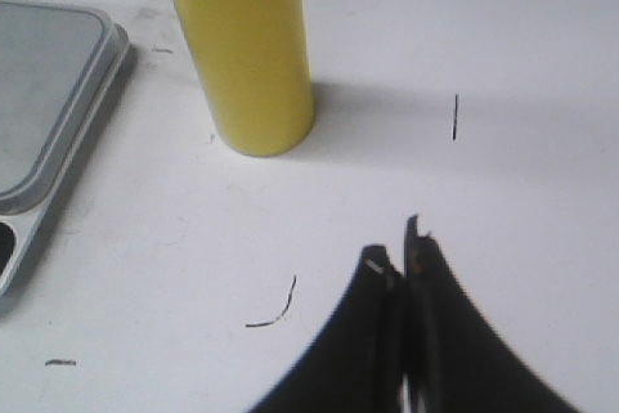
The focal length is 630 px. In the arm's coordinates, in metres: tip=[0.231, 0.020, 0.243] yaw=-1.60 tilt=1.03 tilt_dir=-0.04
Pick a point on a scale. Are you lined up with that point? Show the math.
Scale: at (52, 57)
Spot straight below the gripper: below the image
Gap right in the image ≈ -0.207 m
Gap up in the image ≈ 0.226 m
Image right, in the arm's axes = (cos(yaw), sin(yaw)) = (cos(-1.60), sin(-1.60)) = (-0.029, -1.000)
Image up, in the arm's axes = (-sin(yaw), cos(yaw)) = (1.000, -0.029)
Move = gap right × image right + gap up × image up = -0.207 × (-0.029, -1.000) + 0.226 × (1.000, -0.029) = (0.232, 0.200) m
New position = tip + move = (0.231, 0.020) + (0.232, 0.200) = (0.463, 0.220) m
Length of the move = √(0.232² + 0.200²) = 0.306 m
Lined up (within 0.02 m)? 0.306 ≥ 0.02, so no
